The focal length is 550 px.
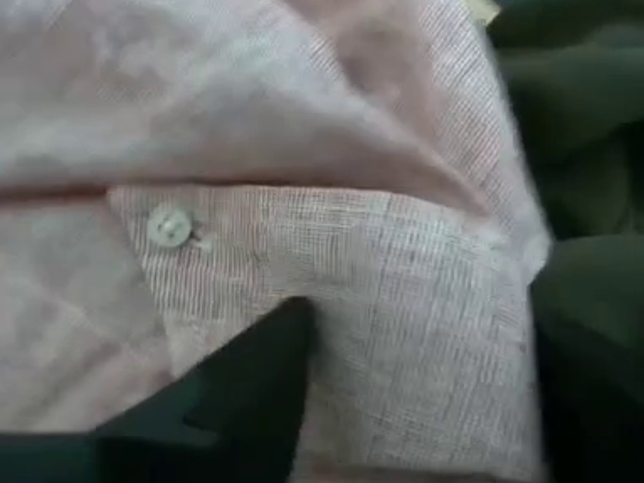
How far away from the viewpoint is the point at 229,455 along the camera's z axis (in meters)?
0.060

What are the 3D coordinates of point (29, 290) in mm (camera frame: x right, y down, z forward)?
(-61, 10, 119)

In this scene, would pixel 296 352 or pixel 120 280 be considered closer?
pixel 296 352

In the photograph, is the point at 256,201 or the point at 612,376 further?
the point at 256,201

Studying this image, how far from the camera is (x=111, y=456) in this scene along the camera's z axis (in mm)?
37

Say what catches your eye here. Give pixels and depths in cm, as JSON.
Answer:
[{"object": "buttoned pink cuff", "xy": [333, 303], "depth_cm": 9.5}]

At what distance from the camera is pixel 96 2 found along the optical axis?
11.4cm

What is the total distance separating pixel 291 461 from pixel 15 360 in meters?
0.065

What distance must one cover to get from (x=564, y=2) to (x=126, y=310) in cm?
15.5

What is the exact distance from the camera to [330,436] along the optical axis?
97 mm

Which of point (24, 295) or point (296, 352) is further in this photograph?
point (24, 295)

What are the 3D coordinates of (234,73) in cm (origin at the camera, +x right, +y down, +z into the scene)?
(-1.6, -3.2, 10.5)

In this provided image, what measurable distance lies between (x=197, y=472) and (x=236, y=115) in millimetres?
70

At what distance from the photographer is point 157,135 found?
11.1 centimetres

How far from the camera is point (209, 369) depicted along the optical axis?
0.075m

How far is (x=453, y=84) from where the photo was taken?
10.3 centimetres

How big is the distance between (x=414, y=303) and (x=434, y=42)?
0.173ft

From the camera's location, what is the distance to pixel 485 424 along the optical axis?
86 millimetres
